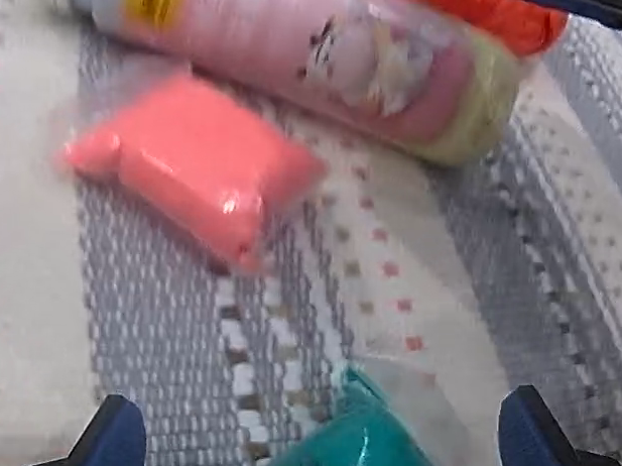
Operator: Suppose someone pokes the pink plastic packet at (200,156) so it slides left in the picture; does it go away from the centre or toward the centre of the frame?
A: toward the centre B: away from the centre
Robot: B: away from the centre
Operator: Going by the picture, should the pink plastic packet at (200,156) be shifted right or left to make it more off-centre?
A: right B: left
Robot: B: left
